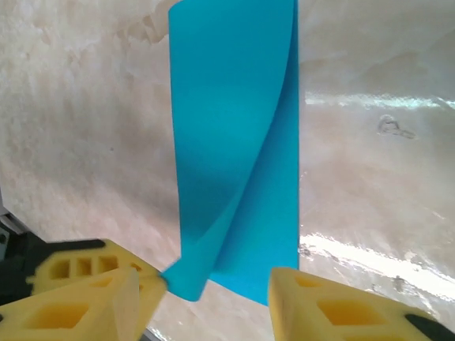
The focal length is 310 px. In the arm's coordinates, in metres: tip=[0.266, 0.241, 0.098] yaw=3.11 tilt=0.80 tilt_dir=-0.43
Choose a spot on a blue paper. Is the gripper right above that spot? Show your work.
Blue paper: at (235, 64)
Going straight down, the gripper lands at: (325, 210)
Gap right in the image ≈ -0.057 m
Gap up in the image ≈ 0.077 m
Image right, in the arm's axes = (cos(yaw), sin(yaw)) = (cos(3.11), sin(3.11)) = (-1.000, 0.032)
Image up, in the arm's axes = (-sin(yaw), cos(yaw)) = (-0.032, -1.000)
Move = gap right * image right + gap up * image up = -0.057 * (-1.000, 0.032) + 0.077 * (-0.032, -1.000) = (0.055, -0.079) m
New position = tip + move = (0.266, 0.241) + (0.055, -0.079) = (0.321, 0.162) m
Distance to move = sqrt(0.055^2 + (-0.079)^2) = 0.096 m
Lined up (within 0.02 m)? 0.096 >= 0.02, so no
